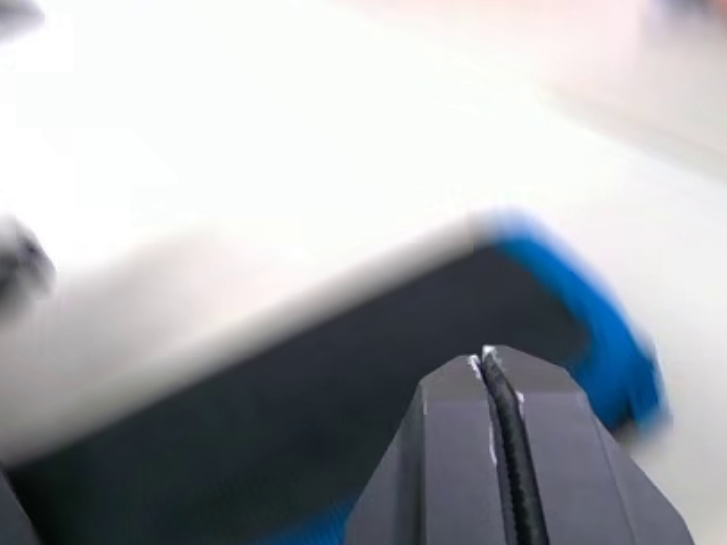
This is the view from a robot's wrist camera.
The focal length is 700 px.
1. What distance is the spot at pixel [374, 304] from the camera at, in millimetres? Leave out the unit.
185
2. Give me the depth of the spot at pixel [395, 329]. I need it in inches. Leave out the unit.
7.0
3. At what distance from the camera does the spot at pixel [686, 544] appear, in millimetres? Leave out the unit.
59
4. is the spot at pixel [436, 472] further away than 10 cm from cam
Nope.
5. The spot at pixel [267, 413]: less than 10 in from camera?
Yep.
